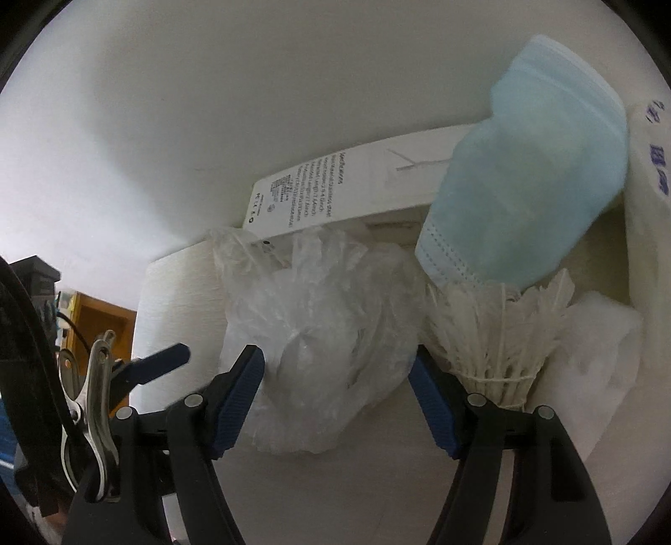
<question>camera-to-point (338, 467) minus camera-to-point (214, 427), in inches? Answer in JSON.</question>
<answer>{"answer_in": 2.4}</answer>
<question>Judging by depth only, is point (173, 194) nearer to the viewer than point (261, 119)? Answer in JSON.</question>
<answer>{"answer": false}</answer>
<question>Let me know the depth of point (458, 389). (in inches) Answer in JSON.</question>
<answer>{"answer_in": 3.2}</answer>
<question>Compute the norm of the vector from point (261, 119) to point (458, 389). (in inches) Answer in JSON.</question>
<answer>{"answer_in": 7.4}</answer>
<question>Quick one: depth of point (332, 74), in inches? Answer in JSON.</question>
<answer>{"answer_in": 4.4}</answer>
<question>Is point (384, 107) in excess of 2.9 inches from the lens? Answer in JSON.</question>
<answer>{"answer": true}</answer>
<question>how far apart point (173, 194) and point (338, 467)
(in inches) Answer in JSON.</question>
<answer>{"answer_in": 10.9}</answer>
